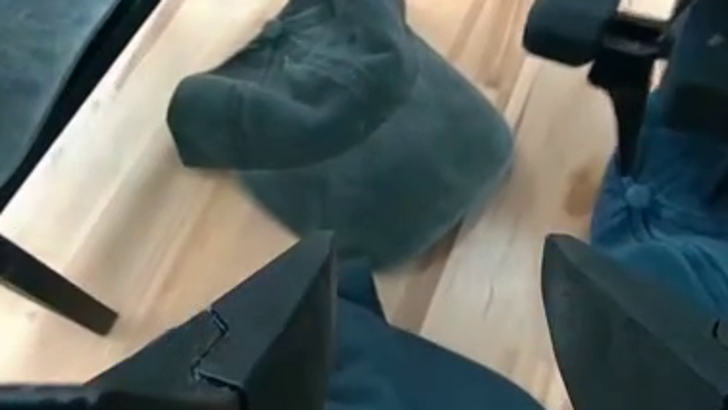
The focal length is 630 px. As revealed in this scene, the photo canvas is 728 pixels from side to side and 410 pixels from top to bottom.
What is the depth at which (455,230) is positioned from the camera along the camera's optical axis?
15.71 inches

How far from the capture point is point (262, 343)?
67 mm

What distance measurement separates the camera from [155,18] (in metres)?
0.484

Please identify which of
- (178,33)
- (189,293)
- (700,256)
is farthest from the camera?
(178,33)

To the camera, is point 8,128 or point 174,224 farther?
point 174,224

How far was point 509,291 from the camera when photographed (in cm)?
38.2

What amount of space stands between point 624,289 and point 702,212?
0.320m

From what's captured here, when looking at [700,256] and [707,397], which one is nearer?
[707,397]

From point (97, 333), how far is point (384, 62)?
242mm

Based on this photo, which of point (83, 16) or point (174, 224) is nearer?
point (83, 16)

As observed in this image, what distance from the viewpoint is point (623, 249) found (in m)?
0.357

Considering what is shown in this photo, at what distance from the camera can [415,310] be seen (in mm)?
381

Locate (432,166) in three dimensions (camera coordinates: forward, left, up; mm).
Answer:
(377, -41, 24)

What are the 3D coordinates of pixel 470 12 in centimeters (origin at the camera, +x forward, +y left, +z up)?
(46.7, -8.2, 14.8)

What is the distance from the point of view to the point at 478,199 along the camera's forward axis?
37.3 centimetres

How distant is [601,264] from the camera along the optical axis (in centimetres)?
8.8

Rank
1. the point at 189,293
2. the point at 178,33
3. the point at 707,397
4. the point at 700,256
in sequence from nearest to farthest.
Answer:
the point at 707,397
the point at 700,256
the point at 189,293
the point at 178,33

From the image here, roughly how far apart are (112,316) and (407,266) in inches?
7.20

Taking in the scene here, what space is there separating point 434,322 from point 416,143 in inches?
4.26

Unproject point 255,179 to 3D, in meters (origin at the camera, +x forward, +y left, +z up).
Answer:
(0.404, 0.070, 0.017)

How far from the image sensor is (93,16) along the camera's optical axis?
0.250 m

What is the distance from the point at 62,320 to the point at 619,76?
1.159 ft

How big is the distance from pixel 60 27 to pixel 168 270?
191mm
